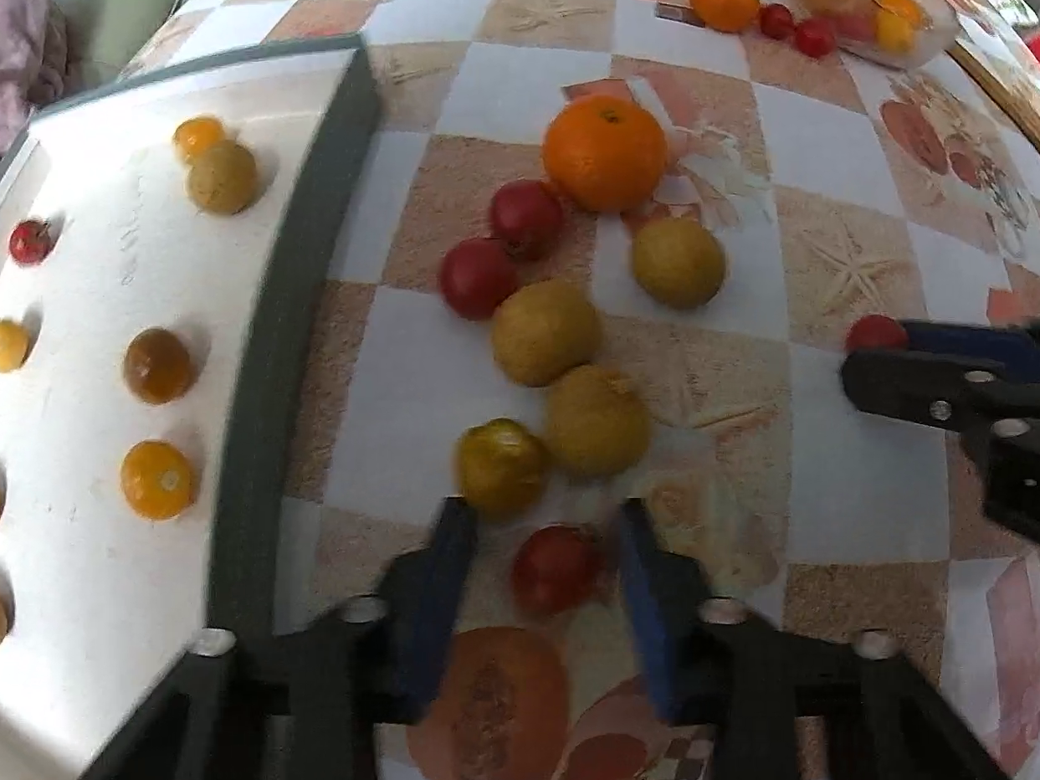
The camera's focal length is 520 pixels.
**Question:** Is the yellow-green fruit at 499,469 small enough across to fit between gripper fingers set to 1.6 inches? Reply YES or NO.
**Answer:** YES.

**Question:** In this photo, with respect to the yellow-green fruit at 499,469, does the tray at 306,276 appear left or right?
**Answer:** left

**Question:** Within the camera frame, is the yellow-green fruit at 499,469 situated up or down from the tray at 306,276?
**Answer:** down

